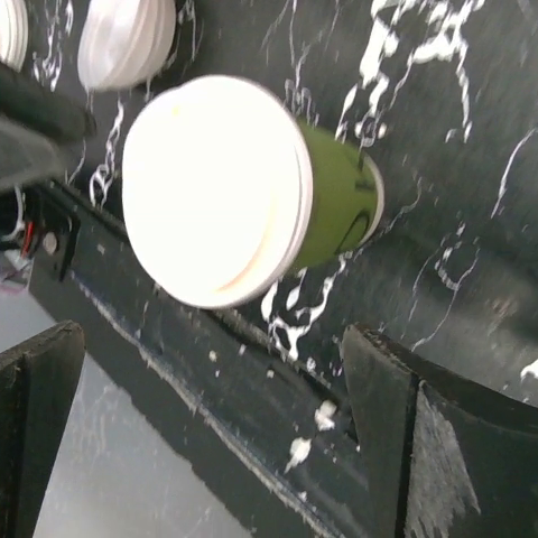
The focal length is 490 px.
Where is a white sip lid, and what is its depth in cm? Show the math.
Position in the image: (215, 159)
Opposite edges: (217, 76), (217, 307)
Apparent size = 307 - 76 = 231 px
True size ≈ 8.8 cm
Depth = focal length · true size / apparent size = 490 · 8.8 / 231 = 18.7 cm
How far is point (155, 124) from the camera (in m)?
0.195
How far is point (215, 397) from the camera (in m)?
0.362
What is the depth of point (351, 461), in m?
0.295
